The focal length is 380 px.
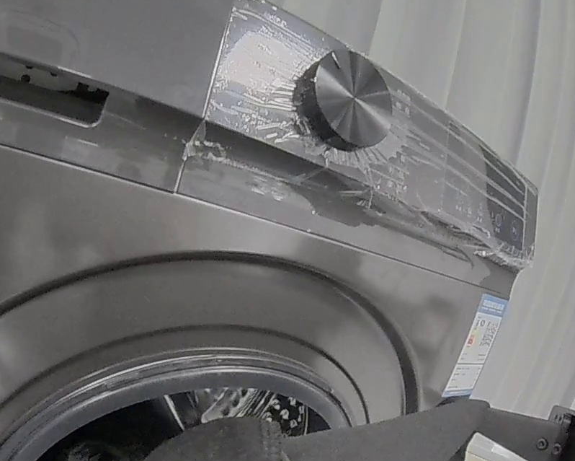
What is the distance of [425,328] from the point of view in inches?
12.31

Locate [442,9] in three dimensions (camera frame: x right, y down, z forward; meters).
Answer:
(0.391, -0.533, 0.813)

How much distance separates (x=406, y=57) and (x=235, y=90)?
74.6 centimetres

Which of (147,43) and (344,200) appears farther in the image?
(344,200)

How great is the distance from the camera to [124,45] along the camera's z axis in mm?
154

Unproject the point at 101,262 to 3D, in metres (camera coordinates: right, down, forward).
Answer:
(-0.095, 0.017, 0.176)

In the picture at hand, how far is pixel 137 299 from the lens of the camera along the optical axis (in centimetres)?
19.5

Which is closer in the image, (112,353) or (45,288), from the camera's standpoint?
(45,288)

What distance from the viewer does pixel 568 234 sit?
4.339 ft

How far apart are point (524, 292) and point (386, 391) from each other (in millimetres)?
1180

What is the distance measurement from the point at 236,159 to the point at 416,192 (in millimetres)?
136

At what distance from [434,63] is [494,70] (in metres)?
0.250

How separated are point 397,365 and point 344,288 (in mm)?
110

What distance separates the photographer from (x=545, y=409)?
1.668m

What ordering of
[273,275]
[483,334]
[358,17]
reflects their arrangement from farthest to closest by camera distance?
[358,17]
[483,334]
[273,275]

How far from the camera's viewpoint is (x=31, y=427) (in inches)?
6.75

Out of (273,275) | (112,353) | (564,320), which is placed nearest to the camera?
(112,353)

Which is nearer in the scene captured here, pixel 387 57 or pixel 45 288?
pixel 45 288

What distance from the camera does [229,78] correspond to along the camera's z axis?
184mm

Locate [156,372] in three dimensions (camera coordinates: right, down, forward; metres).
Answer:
(-0.077, 0.085, 0.205)

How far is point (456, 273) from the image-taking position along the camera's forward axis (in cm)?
31.6

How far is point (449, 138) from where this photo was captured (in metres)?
0.288

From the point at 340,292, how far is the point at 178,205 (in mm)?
133
